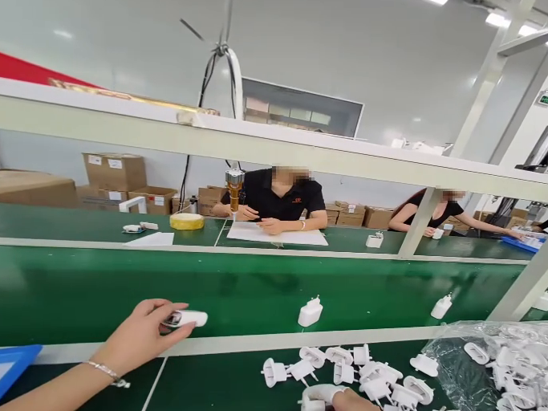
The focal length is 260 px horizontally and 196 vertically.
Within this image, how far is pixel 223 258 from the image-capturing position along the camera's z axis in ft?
3.470

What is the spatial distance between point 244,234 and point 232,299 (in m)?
0.381

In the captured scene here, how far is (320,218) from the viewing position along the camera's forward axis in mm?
1165

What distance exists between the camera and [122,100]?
1.080ft

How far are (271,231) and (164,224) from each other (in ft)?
2.027

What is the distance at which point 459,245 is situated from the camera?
1567 mm

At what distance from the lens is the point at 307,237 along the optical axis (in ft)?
3.417

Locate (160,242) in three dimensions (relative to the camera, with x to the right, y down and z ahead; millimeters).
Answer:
(-363, 168, 918)

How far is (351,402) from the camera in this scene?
232 mm

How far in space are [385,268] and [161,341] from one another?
87.9 centimetres

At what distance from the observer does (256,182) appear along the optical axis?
122.4cm

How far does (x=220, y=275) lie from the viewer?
1110mm

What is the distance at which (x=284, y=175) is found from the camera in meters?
1.309

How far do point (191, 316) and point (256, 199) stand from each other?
0.879m

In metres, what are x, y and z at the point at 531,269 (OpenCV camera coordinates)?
(0.526, 0.169, 0.414)

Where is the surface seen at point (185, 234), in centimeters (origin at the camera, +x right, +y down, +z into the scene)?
(-34.7, 16.2, 111.2)

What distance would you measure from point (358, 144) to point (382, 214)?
3.636 m

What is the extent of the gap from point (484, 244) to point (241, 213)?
1.714m
